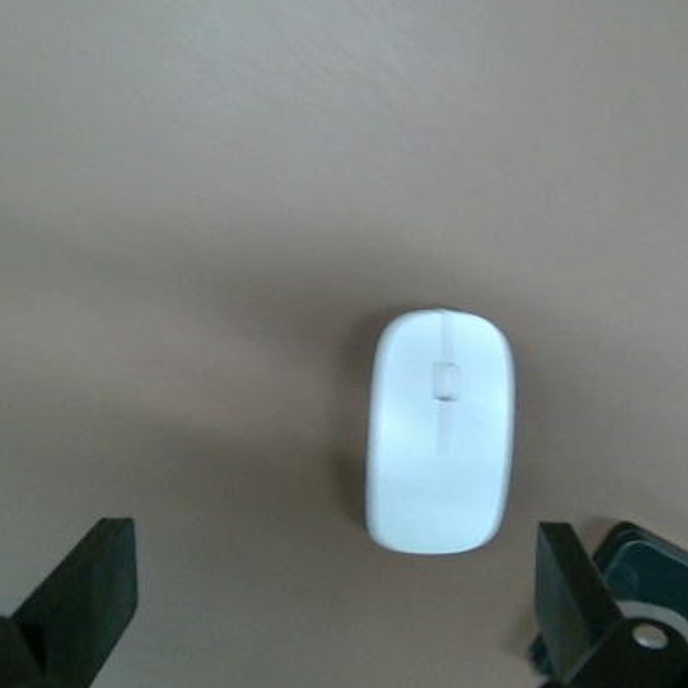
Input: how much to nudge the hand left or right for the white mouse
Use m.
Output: right: 0.036m
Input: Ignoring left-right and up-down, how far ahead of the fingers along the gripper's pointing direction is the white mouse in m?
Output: roughly 0.123m
